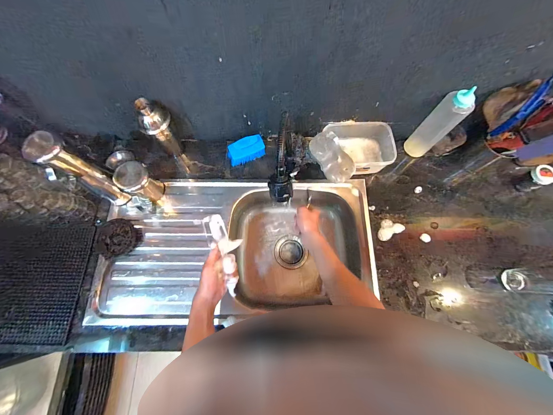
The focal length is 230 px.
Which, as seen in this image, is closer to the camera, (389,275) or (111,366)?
(389,275)

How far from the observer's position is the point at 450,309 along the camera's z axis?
0.604 metres

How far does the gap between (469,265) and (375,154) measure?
15.85 inches

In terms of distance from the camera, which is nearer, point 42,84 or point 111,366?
point 42,84

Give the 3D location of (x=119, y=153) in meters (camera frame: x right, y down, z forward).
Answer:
(-0.476, -0.164, 0.708)

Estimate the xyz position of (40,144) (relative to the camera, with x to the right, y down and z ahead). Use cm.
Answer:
(-47.1, -12.5, 46.6)

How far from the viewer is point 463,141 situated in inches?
27.29

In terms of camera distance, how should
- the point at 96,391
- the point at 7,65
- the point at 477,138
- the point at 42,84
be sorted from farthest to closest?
the point at 96,391, the point at 477,138, the point at 42,84, the point at 7,65

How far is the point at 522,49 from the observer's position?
484 mm

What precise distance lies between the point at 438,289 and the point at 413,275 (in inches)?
2.74

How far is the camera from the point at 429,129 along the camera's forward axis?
0.659 meters

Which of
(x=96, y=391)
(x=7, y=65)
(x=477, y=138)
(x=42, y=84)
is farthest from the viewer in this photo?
(x=96, y=391)

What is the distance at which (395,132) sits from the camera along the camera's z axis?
2.300ft

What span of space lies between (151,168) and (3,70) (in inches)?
14.35

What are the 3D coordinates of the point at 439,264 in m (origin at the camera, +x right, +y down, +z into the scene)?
(0.443, 0.156, 0.635)

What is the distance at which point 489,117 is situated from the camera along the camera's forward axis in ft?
1.942

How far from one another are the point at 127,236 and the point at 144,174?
0.183 metres

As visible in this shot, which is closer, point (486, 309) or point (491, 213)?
point (486, 309)

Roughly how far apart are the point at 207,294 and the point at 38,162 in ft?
1.402

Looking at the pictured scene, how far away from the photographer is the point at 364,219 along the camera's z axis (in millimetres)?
672

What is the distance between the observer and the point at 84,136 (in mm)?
729

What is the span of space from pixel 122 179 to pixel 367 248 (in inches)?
26.25

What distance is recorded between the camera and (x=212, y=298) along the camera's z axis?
1.576ft
